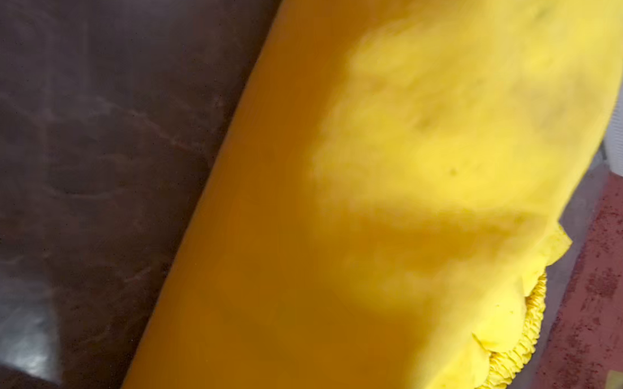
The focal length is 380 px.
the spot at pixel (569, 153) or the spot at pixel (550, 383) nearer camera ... the spot at pixel (569, 153)
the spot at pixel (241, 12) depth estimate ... 10 cm
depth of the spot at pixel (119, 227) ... 8 cm
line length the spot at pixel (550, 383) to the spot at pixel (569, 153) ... 70 cm
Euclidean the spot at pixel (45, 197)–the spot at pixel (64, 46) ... 3 cm
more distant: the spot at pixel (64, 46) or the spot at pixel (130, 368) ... the spot at pixel (130, 368)
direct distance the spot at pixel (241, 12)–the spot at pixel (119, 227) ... 6 cm
